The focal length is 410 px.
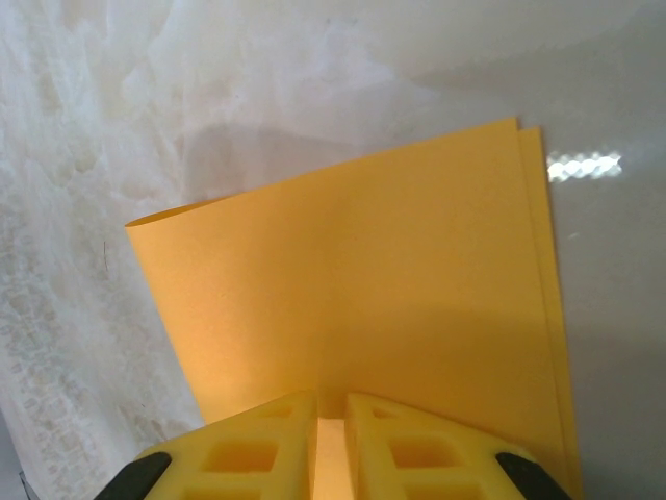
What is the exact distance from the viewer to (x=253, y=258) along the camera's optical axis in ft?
0.306

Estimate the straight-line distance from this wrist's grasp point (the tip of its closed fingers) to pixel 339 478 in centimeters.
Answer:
2.1

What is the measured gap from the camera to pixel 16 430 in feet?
1.577

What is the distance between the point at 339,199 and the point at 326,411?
5.0 cm

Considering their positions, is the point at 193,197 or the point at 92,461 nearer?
the point at 193,197

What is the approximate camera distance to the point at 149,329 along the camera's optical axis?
6.01 inches

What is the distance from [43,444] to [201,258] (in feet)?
1.350

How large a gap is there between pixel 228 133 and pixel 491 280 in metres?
0.066

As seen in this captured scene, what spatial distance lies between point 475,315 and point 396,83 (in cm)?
4.0

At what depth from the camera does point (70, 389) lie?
10.17 inches

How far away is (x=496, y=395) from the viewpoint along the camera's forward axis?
6.9cm

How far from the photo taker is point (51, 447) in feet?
1.182

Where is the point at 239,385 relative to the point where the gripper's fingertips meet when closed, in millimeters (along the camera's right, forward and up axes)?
(-26, 18, -1)

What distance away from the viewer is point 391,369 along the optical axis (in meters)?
0.080

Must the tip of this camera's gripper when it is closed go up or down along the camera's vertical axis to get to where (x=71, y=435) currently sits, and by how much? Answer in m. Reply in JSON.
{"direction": "down", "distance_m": 0.096}

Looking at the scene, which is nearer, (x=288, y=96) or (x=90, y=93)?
(x=288, y=96)

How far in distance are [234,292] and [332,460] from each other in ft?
0.156

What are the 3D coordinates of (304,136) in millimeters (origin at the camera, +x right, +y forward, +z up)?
(-6, 81, 23)

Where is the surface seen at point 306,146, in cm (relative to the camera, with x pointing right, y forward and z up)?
(-0.5, 8.2, 2.2)

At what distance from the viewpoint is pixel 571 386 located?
0.062 meters

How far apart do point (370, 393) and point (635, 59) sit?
0.070m

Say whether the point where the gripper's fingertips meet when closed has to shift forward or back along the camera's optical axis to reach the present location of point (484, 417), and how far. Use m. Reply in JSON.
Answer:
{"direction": "back", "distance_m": 0.021}

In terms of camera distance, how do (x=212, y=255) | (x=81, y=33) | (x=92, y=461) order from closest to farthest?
(x=212, y=255) → (x=81, y=33) → (x=92, y=461)

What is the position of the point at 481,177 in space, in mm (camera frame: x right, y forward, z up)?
(22, 61, 11)

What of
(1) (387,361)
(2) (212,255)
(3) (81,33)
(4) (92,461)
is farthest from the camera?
(4) (92,461)

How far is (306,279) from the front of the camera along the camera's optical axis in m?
0.086
